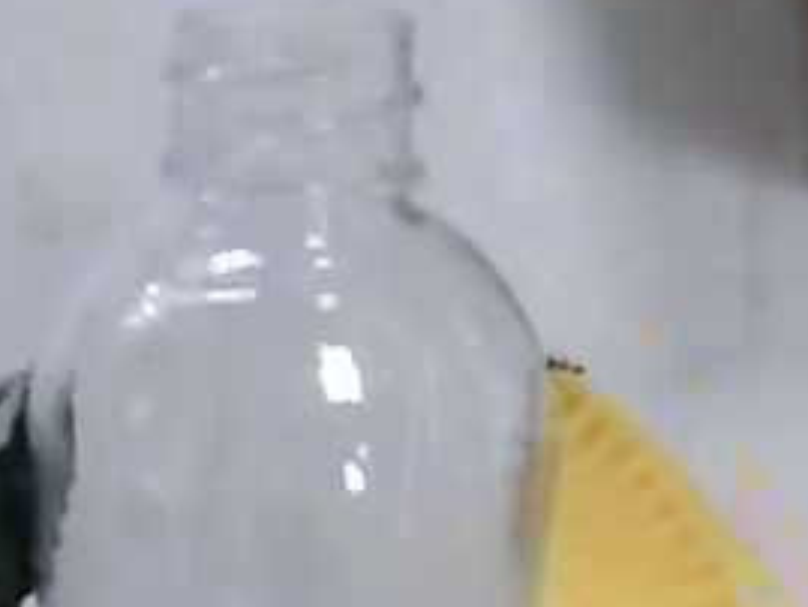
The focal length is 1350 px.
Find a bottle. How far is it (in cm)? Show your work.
Pixel: (283, 410)
Edges: (40, 464), (524, 464)
Size in pixels = 524 − 40 = 484 px
Real size ≈ 4.1 cm
Depth = focal length × real size ÷ size in pixels = 1350 × 4.1 ÷ 484 = 11.4 cm
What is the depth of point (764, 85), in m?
0.194
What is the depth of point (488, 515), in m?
0.110
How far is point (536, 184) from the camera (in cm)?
20.0
